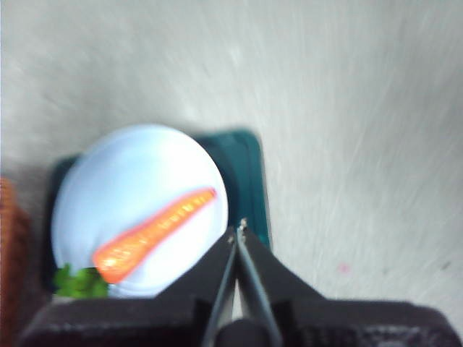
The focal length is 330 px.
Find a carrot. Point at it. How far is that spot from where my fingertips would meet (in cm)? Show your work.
Where the fingertips would meet: pixel (239, 250), depth ≈ 12.3 cm
Carrot: pixel (119, 256), depth ≈ 32.7 cm
Ahead = object depth − fingertip depth = 32.7 − 12.3 = 20.4 cm
Right of the fingertips ≈ -11.8 cm
Down from the fingertips ≈ 5.4 cm
Straight-line distance = √(ahead² + right² + down²) = √(20.4² + (-11.8)² + 5.4²) = 24.2 cm
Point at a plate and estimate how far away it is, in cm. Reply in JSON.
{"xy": [142, 166], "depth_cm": 38.6}
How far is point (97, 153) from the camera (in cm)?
38.1
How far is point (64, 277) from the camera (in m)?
0.322
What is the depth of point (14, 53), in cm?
50.0
